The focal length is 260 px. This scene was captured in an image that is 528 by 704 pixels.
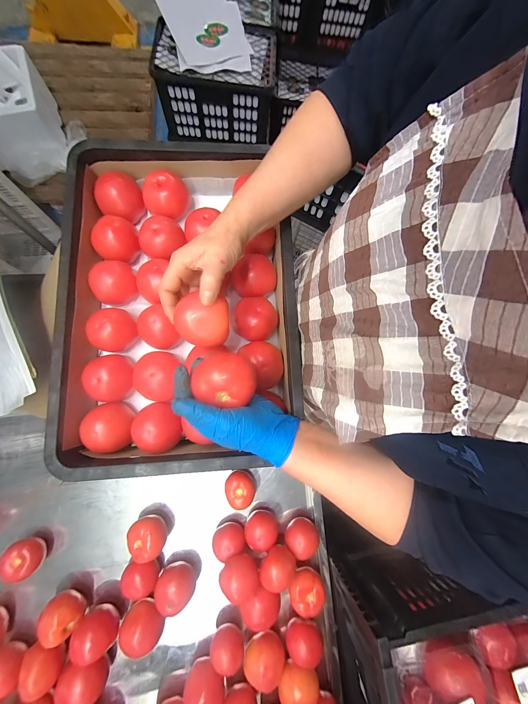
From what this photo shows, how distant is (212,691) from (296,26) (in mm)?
2608

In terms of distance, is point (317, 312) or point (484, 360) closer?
point (484, 360)

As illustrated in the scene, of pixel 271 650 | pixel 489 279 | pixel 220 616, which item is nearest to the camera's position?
pixel 489 279

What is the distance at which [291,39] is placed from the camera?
144.4cm

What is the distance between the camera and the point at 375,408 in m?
0.224

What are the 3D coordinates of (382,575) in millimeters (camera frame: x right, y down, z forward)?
(222, 420, 484)

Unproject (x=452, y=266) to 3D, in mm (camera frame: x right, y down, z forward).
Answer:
(125, -57, 170)

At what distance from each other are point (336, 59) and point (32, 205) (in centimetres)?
192.6

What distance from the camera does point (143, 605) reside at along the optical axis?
1.593 feet

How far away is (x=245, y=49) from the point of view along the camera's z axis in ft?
3.693

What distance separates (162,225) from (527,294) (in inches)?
16.94

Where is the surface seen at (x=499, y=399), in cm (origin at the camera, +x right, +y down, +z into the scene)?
(14.3, 2.9, 15.6)

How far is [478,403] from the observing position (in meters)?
0.166

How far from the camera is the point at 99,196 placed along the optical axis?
0.410 meters

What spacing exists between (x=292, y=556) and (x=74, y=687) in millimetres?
418

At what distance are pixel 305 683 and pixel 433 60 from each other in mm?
842

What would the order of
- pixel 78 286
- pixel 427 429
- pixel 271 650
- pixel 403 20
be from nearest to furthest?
1. pixel 427 429
2. pixel 403 20
3. pixel 78 286
4. pixel 271 650

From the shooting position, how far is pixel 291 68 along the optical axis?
152.2 cm

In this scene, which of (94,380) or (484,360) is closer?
(484,360)

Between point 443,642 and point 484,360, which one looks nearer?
point 484,360

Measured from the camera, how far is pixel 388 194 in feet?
0.712

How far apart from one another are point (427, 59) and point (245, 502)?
64.3cm

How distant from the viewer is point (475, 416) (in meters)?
0.166
